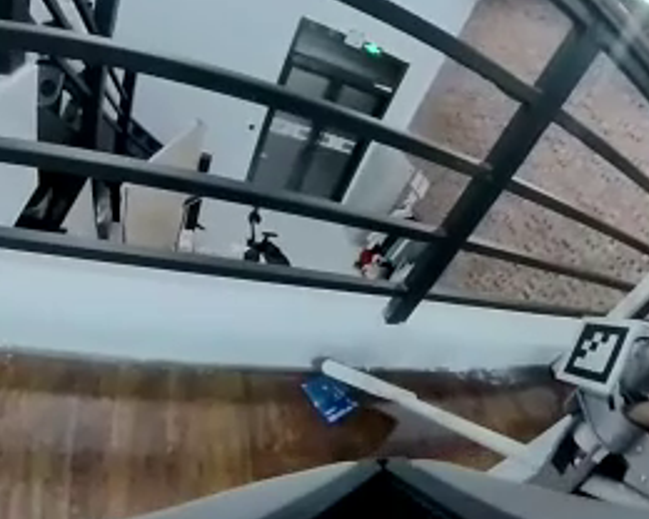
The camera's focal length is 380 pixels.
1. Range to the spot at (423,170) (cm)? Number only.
578.5
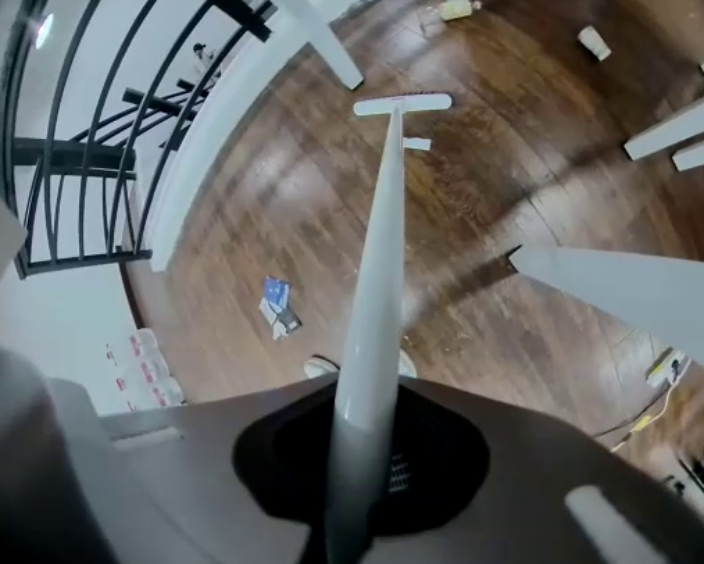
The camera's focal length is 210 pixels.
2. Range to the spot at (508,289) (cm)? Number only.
46.9
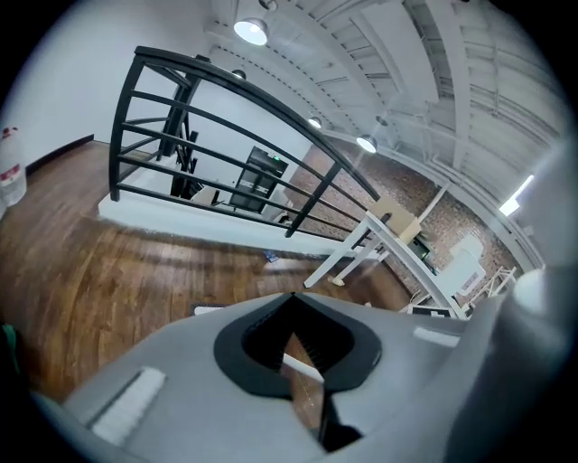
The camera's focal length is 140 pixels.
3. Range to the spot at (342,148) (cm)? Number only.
464.0
